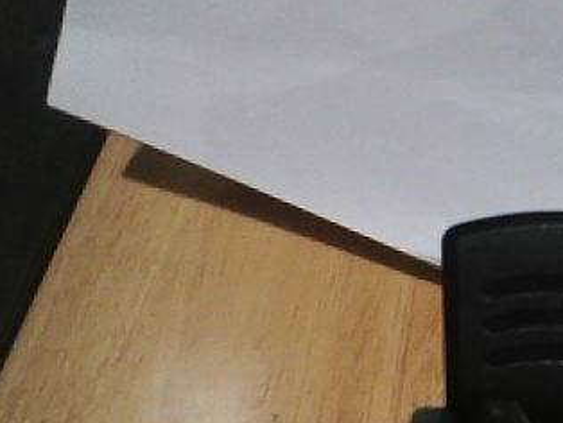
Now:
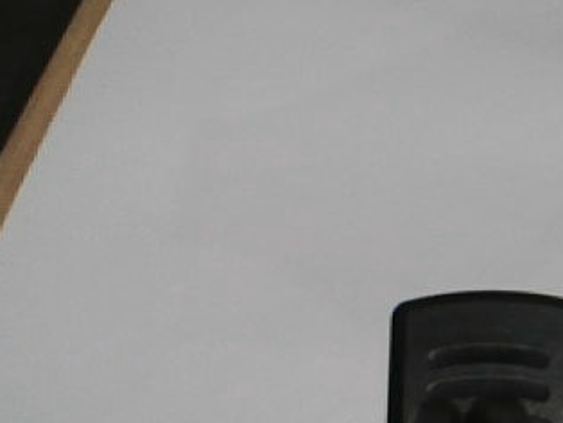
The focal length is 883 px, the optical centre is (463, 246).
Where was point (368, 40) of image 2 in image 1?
[433, 1]
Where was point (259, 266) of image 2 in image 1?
[341, 209]
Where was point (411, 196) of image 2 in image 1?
[478, 143]
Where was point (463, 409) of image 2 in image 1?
on the gripper
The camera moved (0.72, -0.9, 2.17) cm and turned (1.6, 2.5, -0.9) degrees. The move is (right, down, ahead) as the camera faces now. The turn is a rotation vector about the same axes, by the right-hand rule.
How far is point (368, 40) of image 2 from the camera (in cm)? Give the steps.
In image 1: (433, 1)
Lens distortion: small
Without the rotation = (433, 1) rotated by (-1.6, -2.5, 0.9) degrees = (398, 26)
Disparity in x = 398 - 368 = 30 px
Pixels from centre = 398 - 463 = -65 px
Depth = (focal length * move right - pixels from centre * move ahead) / disparity = (883 * 0.72 - (-65) * 2.17) / 30 = (635.76 - (-141.05)) / 30 = 776.81 / 30 = 25.9 cm
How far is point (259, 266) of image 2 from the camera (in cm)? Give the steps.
In image 1: (341, 209)
Lens distortion: small
Without the rotation = (341, 209) rotated by (-1.6, -2.5, 0.9) degrees = (302, 231)
Disparity in x = 302 - 259 = 43 px
Pixels from centre = 302 - 463 = -161 px
Depth = (focal length * move right - pixels from centre * move ahead) / disparity = (883 * 0.72 - (-161) * 2.17) / 43 = (635.76 - (-349.37)) / 43 = 985.13 / 43 = 22.9 cm
